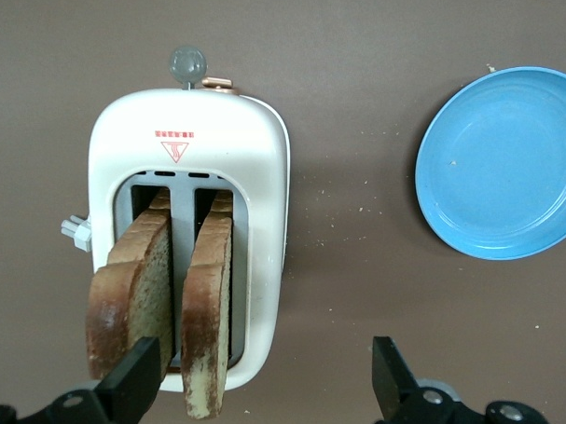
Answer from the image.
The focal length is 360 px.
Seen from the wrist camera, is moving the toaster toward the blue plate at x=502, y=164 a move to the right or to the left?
right

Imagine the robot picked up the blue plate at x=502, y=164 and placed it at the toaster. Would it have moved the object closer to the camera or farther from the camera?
closer

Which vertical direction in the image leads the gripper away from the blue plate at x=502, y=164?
down

